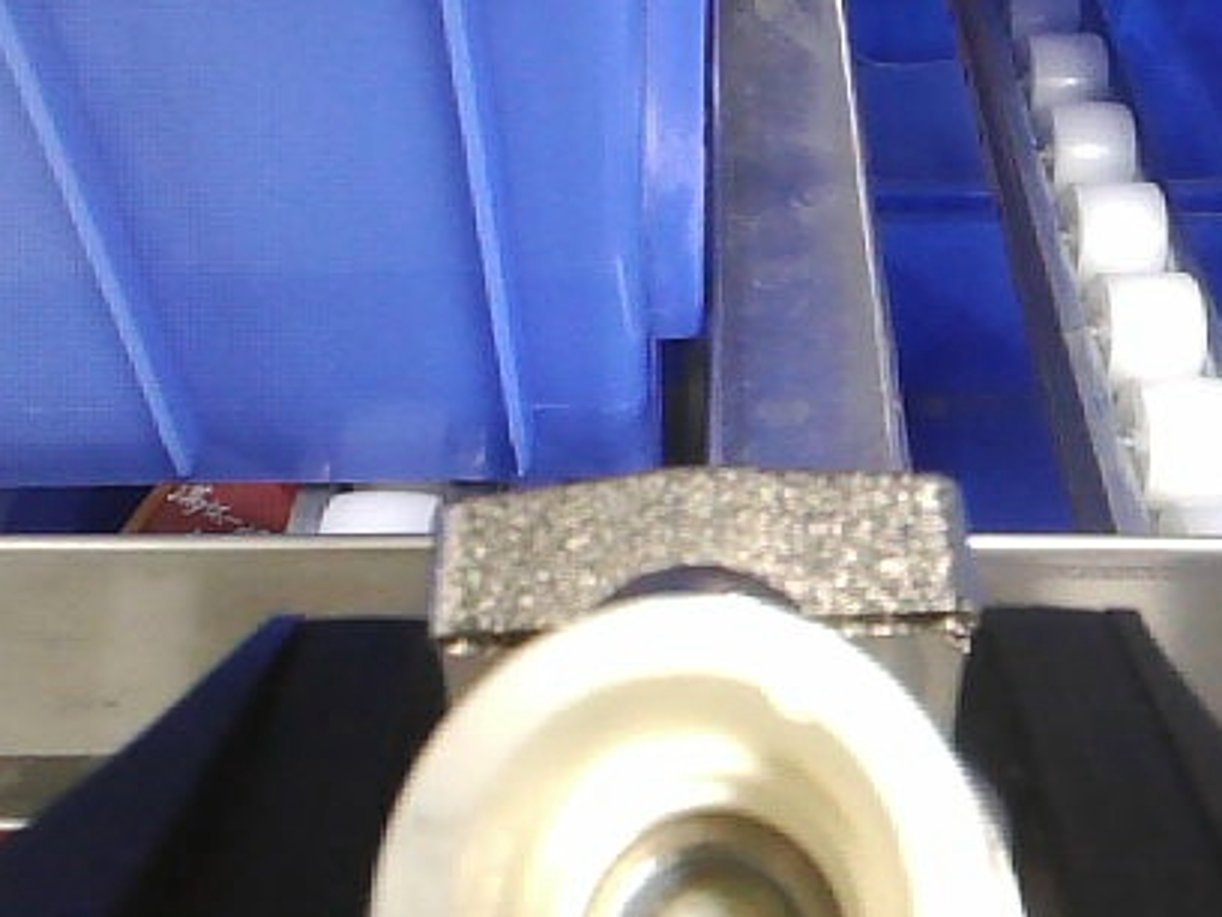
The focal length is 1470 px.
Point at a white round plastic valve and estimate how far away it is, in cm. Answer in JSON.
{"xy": [690, 843], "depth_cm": 8.3}
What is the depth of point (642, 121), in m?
0.247
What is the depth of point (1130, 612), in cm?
10.3
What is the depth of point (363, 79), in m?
0.236
